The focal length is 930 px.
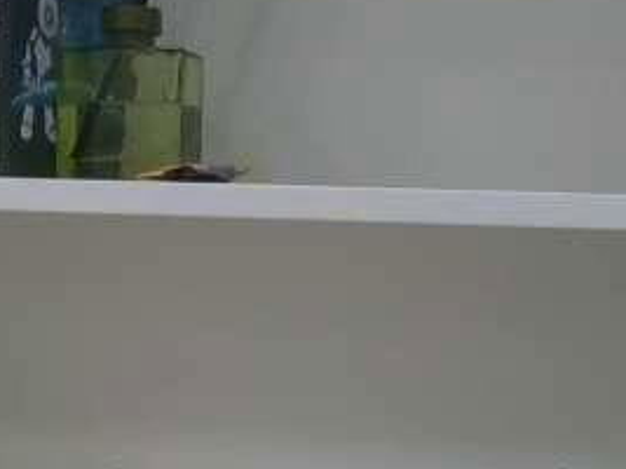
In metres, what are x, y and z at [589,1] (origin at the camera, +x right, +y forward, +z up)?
(0.207, 0.705, 0.174)

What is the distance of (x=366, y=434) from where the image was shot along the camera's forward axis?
2.416 feet

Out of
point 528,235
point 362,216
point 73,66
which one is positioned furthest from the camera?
point 528,235

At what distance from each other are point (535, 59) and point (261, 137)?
0.218 meters

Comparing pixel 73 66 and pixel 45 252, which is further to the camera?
pixel 45 252

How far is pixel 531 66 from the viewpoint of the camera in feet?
2.335

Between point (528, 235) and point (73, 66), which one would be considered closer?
point (73, 66)

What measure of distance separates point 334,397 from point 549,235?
21.1cm

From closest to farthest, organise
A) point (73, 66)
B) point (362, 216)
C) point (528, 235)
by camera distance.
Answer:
point (362, 216)
point (73, 66)
point (528, 235)

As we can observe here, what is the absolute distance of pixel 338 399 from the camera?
73.7cm

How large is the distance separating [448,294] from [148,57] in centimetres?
29.3

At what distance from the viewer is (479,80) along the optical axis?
2.348ft

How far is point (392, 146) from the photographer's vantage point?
72.4 centimetres

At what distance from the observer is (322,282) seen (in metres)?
0.734

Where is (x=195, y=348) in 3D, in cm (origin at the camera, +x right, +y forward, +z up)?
(-9.5, 74.6, -9.3)

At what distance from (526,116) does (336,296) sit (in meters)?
0.202

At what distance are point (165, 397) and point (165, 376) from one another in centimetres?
1.8

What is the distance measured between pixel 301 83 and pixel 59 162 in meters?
0.205

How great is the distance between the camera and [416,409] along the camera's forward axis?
73.2 cm

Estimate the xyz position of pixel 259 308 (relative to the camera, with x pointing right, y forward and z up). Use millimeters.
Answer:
(-44, 739, -60)

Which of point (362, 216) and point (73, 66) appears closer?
point (362, 216)

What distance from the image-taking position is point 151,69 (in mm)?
607

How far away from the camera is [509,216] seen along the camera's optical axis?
481mm
